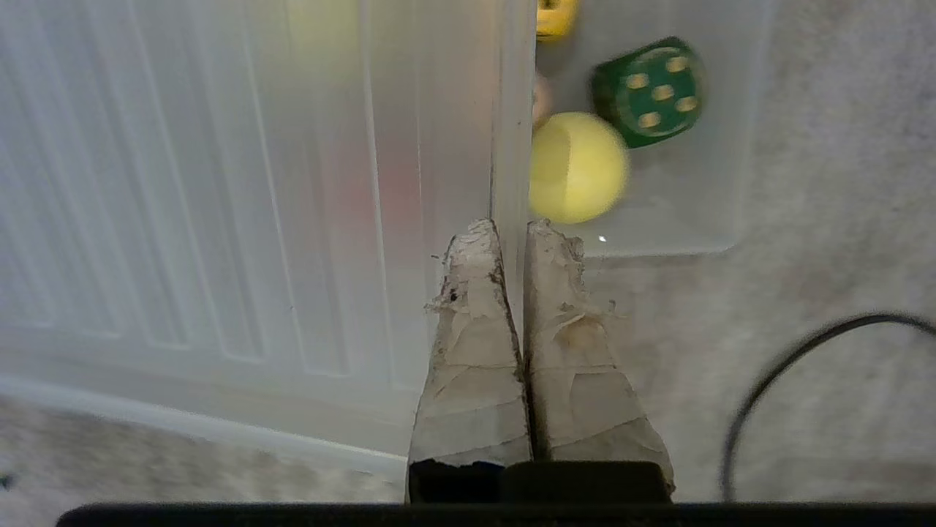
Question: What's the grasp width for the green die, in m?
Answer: I'd put it at 0.064m.

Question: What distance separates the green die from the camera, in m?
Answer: The depth is 0.280m.

